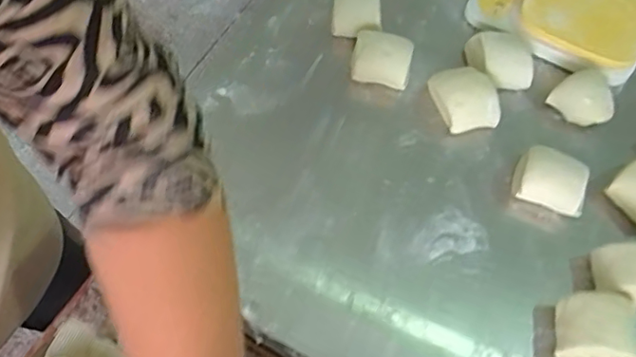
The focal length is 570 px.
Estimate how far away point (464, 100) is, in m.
0.577
